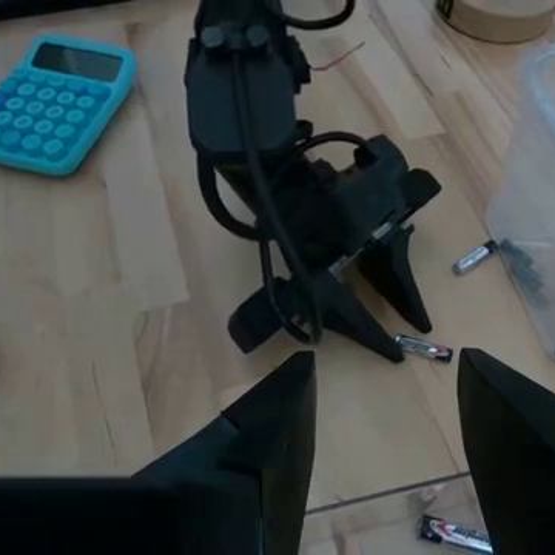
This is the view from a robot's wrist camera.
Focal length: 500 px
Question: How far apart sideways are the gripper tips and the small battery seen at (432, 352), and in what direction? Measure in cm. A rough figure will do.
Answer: right: 6 cm

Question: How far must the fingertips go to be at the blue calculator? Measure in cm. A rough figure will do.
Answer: 44 cm

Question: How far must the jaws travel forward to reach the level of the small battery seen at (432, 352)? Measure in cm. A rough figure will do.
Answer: 22 cm

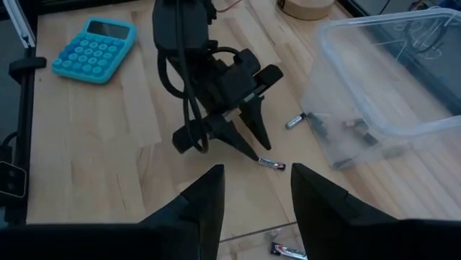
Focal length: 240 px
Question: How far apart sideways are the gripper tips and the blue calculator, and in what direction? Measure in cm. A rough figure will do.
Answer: left: 28 cm

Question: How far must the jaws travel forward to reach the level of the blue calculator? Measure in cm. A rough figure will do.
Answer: 34 cm

